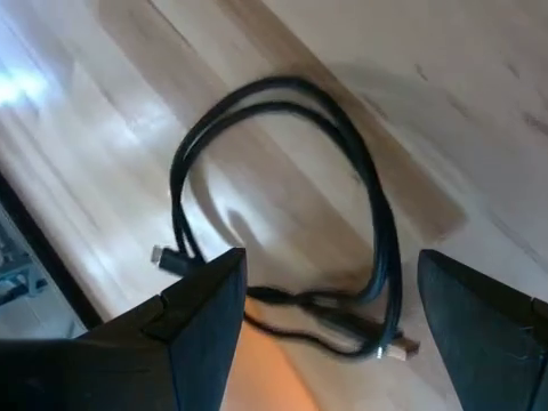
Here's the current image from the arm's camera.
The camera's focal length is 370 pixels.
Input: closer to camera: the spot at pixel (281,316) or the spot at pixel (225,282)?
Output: The spot at pixel (225,282) is closer to the camera.
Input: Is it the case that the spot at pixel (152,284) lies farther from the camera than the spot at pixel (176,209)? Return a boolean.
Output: True
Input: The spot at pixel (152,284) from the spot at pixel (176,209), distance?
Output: Estimated: 115 millimeters.
